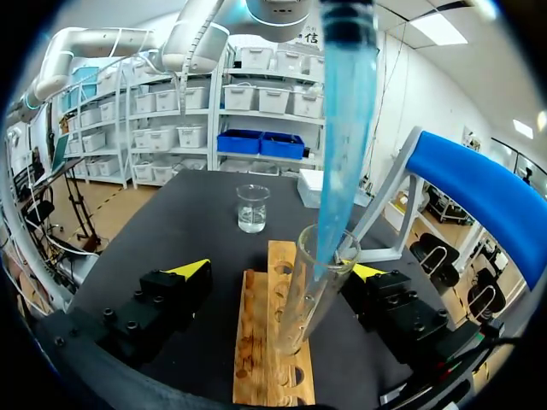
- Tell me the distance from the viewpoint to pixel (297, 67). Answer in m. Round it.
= 1.4
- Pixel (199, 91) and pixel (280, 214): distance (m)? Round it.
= 1.7
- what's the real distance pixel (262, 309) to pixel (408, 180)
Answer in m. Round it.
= 3.2
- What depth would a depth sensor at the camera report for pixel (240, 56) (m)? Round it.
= 1.6
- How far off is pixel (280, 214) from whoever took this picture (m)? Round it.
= 0.4
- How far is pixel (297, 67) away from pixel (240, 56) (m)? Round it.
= 0.8
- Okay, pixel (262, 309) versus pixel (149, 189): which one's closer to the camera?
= pixel (262, 309)
